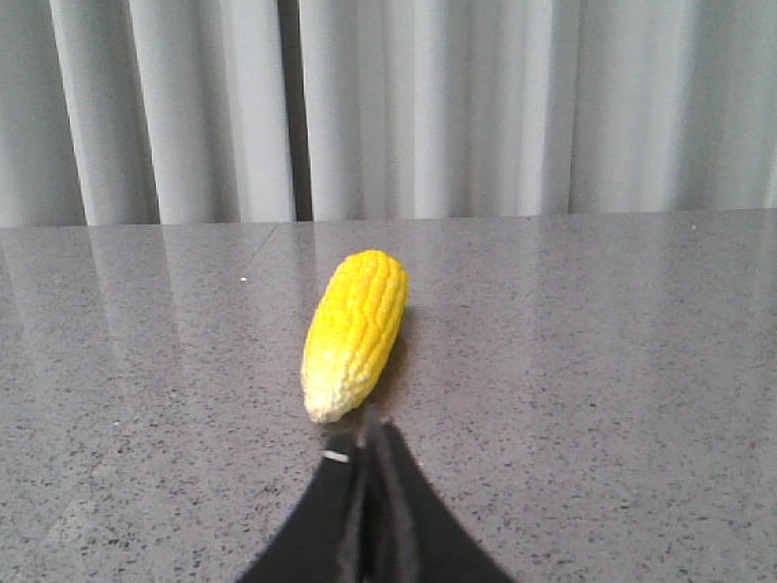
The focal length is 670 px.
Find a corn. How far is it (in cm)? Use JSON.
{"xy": [356, 331], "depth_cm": 34.8}
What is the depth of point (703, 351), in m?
0.398
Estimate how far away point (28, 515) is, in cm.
28.0
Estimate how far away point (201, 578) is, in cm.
24.1
